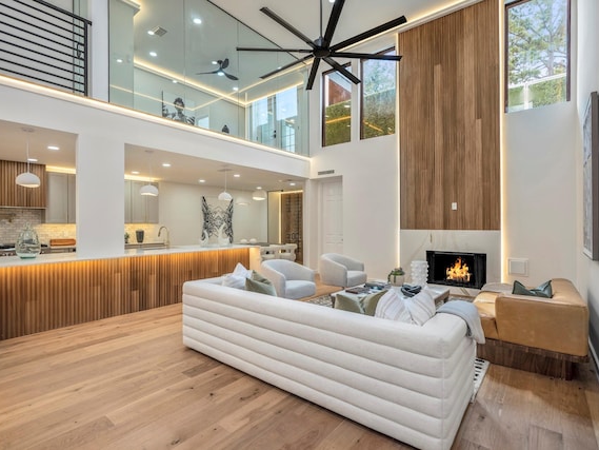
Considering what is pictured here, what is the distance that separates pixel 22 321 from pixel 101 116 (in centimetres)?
285

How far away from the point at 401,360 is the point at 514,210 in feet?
15.7

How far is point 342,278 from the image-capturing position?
5.36 meters

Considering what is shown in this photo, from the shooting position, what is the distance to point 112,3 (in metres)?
5.39

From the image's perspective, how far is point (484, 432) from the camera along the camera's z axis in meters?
2.12

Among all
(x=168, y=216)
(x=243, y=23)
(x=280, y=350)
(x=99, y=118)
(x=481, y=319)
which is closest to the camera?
(x=280, y=350)

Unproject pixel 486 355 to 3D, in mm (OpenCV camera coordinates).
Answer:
(1878, 1311, 3254)

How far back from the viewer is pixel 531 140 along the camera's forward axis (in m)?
5.32

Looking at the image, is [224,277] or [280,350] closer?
[280,350]

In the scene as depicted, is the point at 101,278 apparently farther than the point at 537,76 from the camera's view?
No

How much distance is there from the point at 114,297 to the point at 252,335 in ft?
9.83

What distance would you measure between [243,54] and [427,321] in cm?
739

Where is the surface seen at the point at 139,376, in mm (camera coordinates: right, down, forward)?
(-1437, 1360, 2835)

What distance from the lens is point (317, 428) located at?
6.99 ft

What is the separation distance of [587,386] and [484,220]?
3385 mm

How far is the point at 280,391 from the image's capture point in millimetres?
2597

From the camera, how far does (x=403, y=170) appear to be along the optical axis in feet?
21.8

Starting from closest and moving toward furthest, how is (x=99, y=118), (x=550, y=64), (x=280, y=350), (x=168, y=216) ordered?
(x=280, y=350) → (x=99, y=118) → (x=550, y=64) → (x=168, y=216)

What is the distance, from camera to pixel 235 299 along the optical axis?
9.59 ft

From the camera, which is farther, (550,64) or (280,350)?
(550,64)

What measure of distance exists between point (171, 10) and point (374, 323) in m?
7.13

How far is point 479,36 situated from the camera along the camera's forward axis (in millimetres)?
5761

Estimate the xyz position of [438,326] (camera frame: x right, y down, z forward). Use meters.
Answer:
(0.85, 0.62, 1.99)
